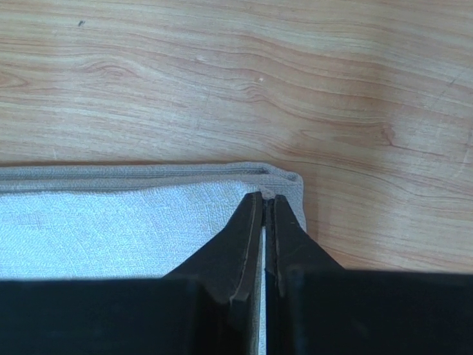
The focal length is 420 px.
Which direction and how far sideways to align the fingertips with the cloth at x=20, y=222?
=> Left 5 in
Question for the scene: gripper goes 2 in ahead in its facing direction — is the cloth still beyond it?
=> No
